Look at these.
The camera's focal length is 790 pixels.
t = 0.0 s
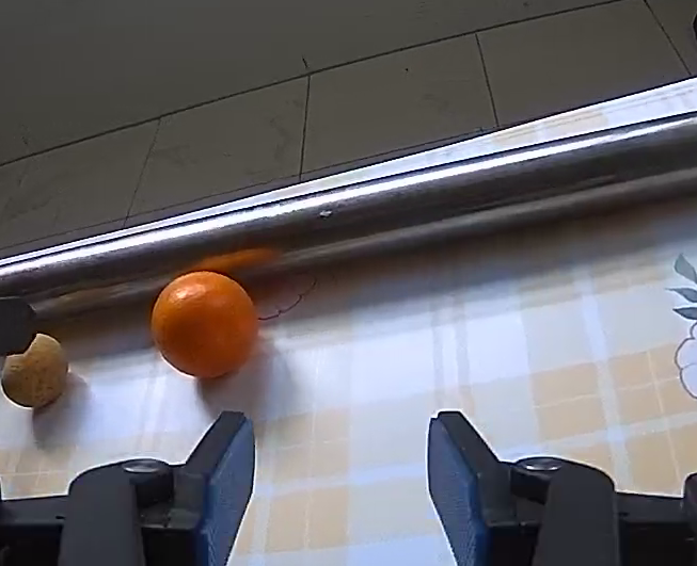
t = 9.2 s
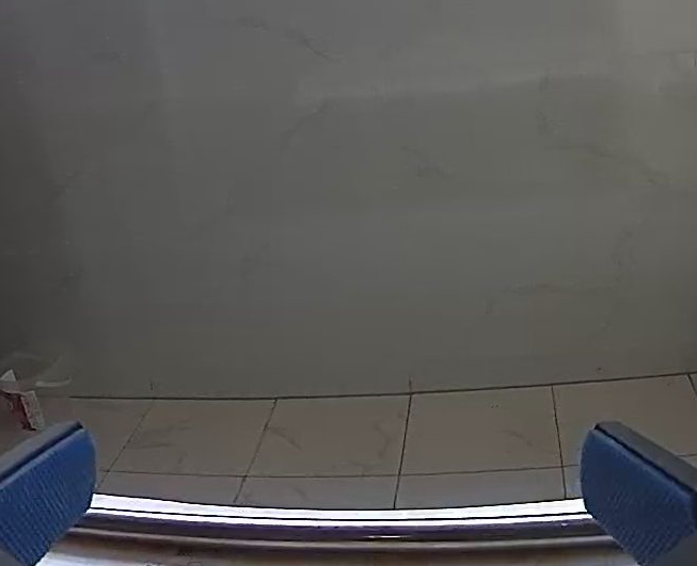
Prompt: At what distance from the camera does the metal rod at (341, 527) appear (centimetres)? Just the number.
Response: 59.4

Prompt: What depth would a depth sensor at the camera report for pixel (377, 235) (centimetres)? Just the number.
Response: 156.7

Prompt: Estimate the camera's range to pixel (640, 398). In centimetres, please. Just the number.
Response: 154.2

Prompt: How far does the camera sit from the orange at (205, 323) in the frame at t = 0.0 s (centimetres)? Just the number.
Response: 26.1

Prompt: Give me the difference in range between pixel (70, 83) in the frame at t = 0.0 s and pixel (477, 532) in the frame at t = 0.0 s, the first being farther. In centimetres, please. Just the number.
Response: 129.3

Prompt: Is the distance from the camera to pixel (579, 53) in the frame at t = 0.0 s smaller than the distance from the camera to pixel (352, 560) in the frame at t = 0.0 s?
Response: No

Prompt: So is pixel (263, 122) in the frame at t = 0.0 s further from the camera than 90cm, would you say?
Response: Yes

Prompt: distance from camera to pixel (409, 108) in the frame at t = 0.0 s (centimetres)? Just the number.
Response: 121.2

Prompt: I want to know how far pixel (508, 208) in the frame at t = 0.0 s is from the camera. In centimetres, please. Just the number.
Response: 27.1

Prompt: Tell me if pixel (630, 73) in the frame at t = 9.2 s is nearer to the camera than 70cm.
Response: No

